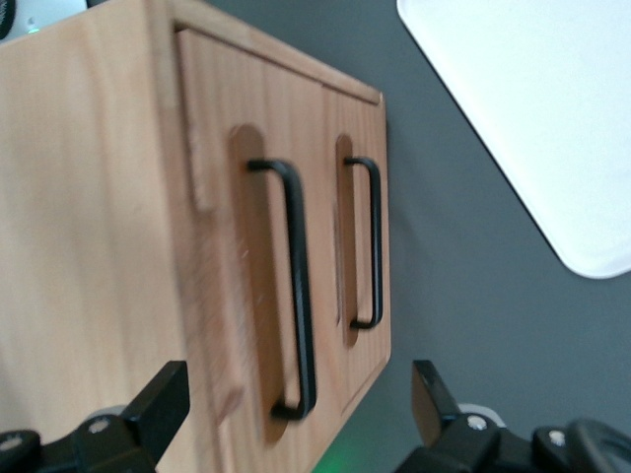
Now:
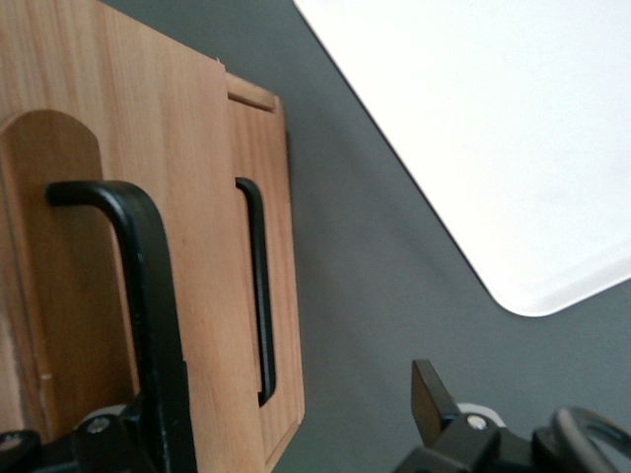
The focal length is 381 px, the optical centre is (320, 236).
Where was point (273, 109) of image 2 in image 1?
[378, 104]
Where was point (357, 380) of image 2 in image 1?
[437, 328]
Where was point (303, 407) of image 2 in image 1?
[389, 349]
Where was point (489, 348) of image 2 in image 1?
[556, 304]
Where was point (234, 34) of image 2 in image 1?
[346, 42]
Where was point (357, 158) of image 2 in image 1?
[447, 143]
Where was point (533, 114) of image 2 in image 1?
[607, 105]
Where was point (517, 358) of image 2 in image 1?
[581, 314]
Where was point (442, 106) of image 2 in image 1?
[523, 99]
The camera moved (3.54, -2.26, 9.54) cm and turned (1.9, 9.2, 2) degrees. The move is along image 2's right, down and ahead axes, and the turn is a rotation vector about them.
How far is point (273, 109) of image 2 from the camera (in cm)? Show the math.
In image 1: (378, 104)
Lens distortion: small
Corrected for the turn = (378, 104) rotated by (-1.9, -9.2, -2) degrees = (312, 118)
Disparity in x = 312 - 273 = 39 px
Pixels from centre = 312 - 320 = -8 px
Depth = (focal length × move right - pixels from centre × move ahead) / disparity = (381 × 3.54 - (-8) × 9.54) / 39 = (1348.74 - (-76.32)) / 39 = 1425.06 / 39 = 36.5 cm
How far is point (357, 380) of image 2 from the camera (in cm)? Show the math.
In image 1: (437, 328)
Lens distortion: small
Corrected for the turn = (437, 328) rotated by (-1.9, -9.2, -2) degrees = (377, 335)
Disparity in y = 335 - 380 = -45 px
Pixels from centre = 335 - 236 = 99 px
Depth = (focal length × move down - pixels from centre × move ahead) / disparity = (381 × (-2.26) - 99 × 9.54) / (-45) = (-861.06 - 944.46) / (-45) = -1805.52 / (-45) = 40.1 cm
